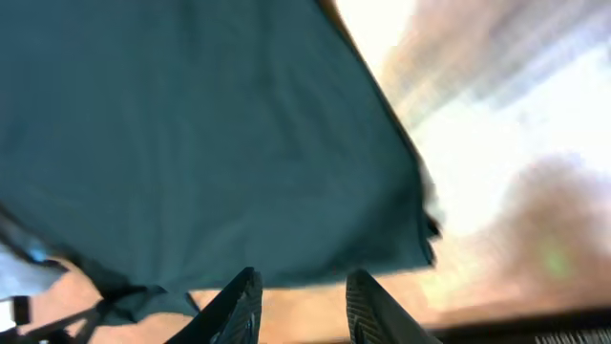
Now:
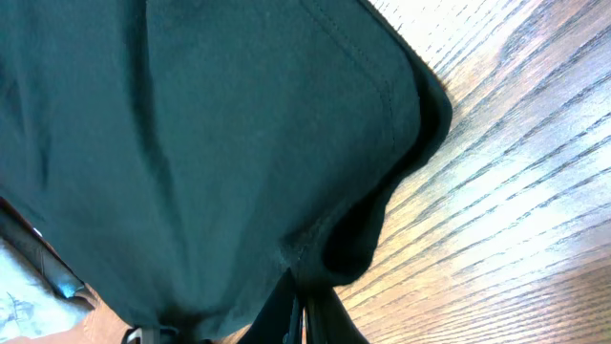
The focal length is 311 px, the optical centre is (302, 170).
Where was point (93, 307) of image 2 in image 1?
[66, 269]
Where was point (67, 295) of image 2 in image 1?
[38, 259]
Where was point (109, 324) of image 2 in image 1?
[86, 282]
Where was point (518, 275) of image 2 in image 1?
[482, 217]
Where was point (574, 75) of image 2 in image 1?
[544, 55]
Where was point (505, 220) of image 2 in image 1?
[476, 173]
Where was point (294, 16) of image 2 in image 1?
out of view
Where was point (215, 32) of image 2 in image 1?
out of view
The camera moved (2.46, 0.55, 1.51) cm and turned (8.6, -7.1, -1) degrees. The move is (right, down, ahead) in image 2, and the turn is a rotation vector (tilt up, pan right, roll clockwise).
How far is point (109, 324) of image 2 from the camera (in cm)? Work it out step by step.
In image 1: (86, 282)
Lens distortion: small
Without the rotation = (86, 282) rotated by (-8.6, 7.1, 1) degrees = (125, 324)
Parallax in x = 125 - 109 = 16 px
Pixels from centre = 125 - 302 = -177 px
Depth = (focal length * move right - pixels from centre * move ahead) / parallax = (311 * 2.46 - (-177) * 1.51) / 16 = (765.06 - (-267.27)) / 16 = 1032.33 / 16 = 64.5 cm
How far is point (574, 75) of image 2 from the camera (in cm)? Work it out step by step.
In image 1: (544, 55)
Lens distortion: small
Without the rotation = (544, 55) rotated by (-8.6, 7.1, 1) degrees = (601, 101)
Parallax in x = 601 - 574 = 27 px
Pixels from centre = 601 - 302 = 299 px
Depth = (focal length * move right - pixels from centre * move ahead) / parallax = (311 * 2.46 - 299 * 1.51) / 27 = (765.06 - 451.49) / 27 = 313.57 / 27 = 11.6 cm
